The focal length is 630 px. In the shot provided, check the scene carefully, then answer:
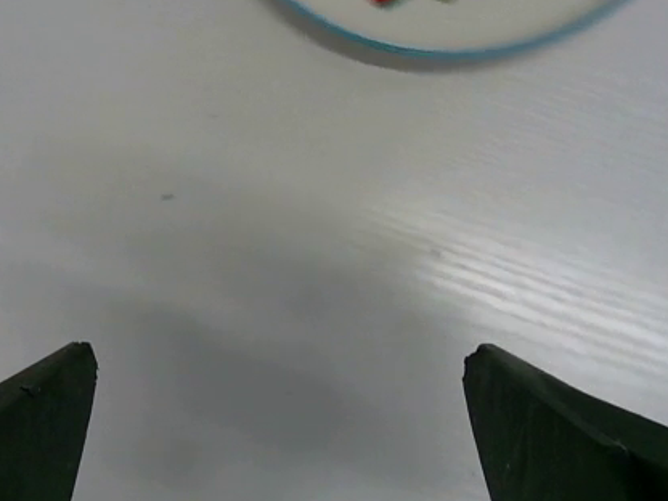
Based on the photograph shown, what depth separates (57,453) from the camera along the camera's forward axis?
11.9 cm

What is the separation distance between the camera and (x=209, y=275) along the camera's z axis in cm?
26.6

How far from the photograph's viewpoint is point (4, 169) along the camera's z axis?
0.906 ft

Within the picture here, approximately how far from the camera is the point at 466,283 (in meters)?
0.26

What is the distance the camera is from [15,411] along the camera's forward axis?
10.1cm

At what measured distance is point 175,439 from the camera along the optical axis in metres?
0.26

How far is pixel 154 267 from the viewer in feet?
0.88

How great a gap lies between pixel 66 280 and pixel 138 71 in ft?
0.32

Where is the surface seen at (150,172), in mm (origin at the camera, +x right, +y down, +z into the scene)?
(-80, -34, 271)

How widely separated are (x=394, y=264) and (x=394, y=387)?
50 millimetres

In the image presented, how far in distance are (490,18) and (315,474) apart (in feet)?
0.66

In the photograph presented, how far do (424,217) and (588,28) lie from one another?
0.10 meters

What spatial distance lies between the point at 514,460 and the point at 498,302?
14.2cm

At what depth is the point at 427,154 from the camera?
263 mm

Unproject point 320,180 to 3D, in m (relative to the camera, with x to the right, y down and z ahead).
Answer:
(-0.006, -0.029, 0.265)

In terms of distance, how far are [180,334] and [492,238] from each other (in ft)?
0.44

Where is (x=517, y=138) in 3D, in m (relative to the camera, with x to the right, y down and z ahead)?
(0.074, -0.045, 0.261)

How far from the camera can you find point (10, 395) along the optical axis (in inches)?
4.07
